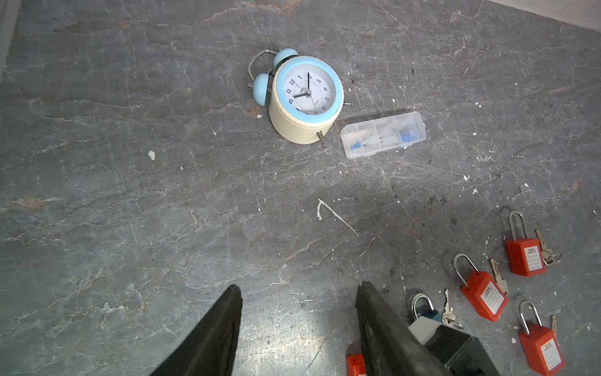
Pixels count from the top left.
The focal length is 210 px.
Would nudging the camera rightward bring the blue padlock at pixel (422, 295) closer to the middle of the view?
yes
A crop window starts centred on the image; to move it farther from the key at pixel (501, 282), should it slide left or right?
left
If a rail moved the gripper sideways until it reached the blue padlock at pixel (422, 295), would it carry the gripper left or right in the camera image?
right
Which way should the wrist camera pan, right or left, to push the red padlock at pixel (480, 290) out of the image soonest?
left
